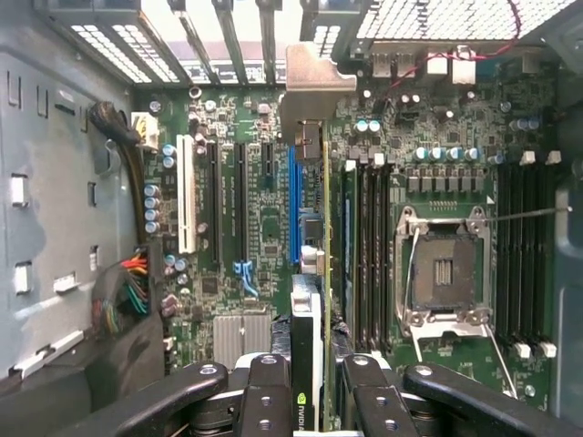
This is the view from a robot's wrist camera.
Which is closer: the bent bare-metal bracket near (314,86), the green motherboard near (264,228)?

The nearer one is the bent bare-metal bracket.

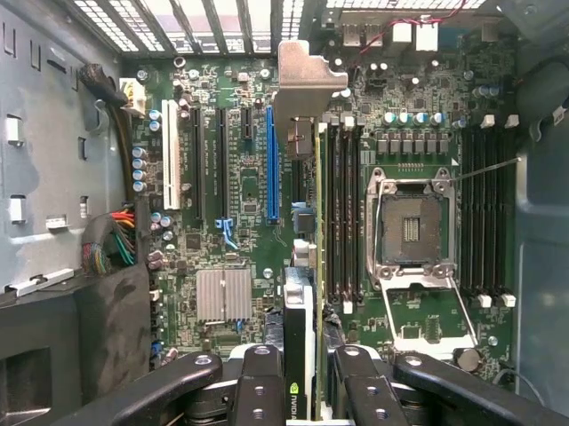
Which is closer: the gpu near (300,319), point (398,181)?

The nearer one is the gpu near (300,319).

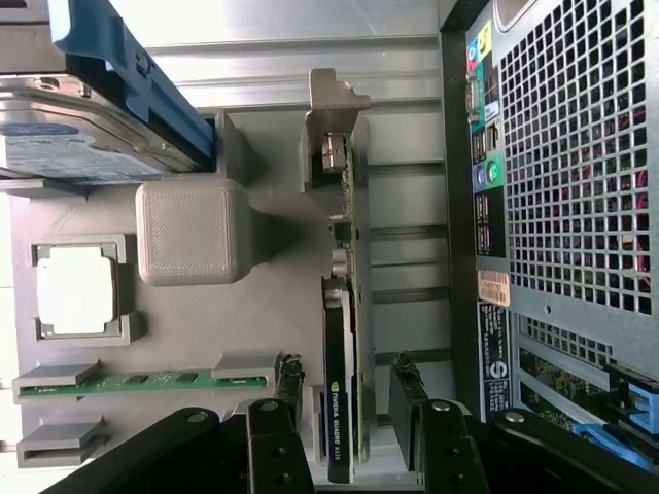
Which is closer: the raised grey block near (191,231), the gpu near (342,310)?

The nearer one is the raised grey block.

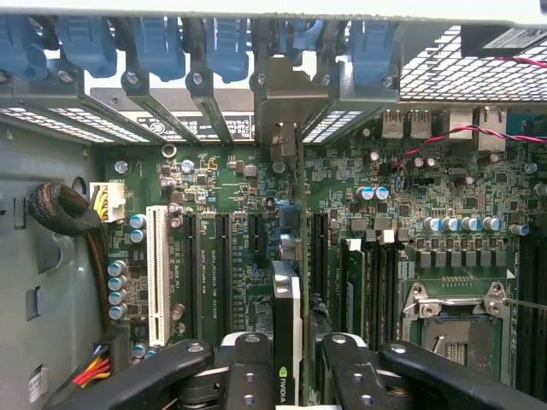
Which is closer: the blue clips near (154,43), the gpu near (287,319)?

The nearer one is the blue clips.

